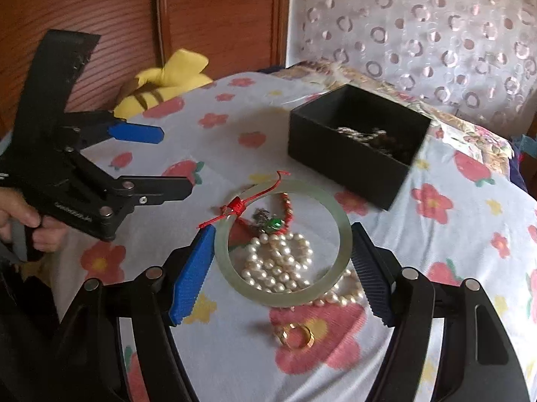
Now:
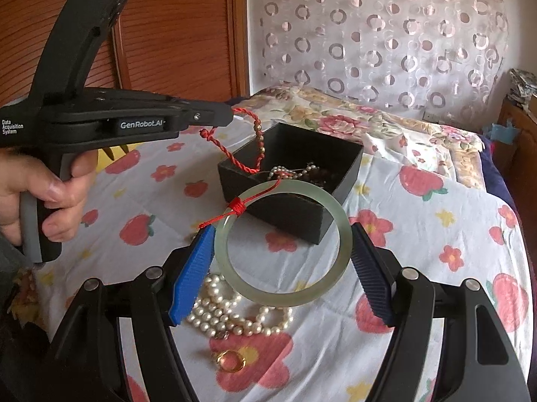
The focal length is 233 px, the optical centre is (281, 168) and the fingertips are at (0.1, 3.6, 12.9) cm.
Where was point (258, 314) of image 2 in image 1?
[330, 281]
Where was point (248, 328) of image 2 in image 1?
[318, 297]
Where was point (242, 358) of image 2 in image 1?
[310, 333]
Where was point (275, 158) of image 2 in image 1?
[338, 120]
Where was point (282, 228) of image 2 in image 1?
[351, 188]
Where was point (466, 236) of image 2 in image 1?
[511, 228]
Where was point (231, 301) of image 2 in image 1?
[301, 263]
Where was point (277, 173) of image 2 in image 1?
[346, 132]
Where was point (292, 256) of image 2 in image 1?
[363, 220]
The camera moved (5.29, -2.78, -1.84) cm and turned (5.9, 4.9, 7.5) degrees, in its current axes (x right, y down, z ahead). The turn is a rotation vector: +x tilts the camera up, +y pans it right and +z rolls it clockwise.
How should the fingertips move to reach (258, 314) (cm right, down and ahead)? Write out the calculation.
Match in image 1: (330, 281)
Lens distortion: too large to triangulate
Depth ≈ 16.1 cm
Right of the camera ≈ -1.9 cm
Down from the camera ≈ 11.9 cm
From the fingertips = (right, down, depth) - fingertips = (-1.9, 11.9, 16.1) - (0.1, 3.6, 12.9) = (-2.0, 8.3, 3.2) cm
Between the fingers? no
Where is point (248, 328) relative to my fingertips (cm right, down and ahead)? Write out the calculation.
Match in image 1: (318, 297)
Lens distortion: too large to triangulate
Depth ≈ 14.7 cm
Right of the camera ≈ -2.6 cm
Down from the camera ≈ 12.4 cm
From the fingertips = (right, down, depth) - fingertips = (-2.6, 12.4, 14.7) - (0.1, 3.6, 12.9) = (-2.7, 8.8, 1.8) cm
Between the fingers? no
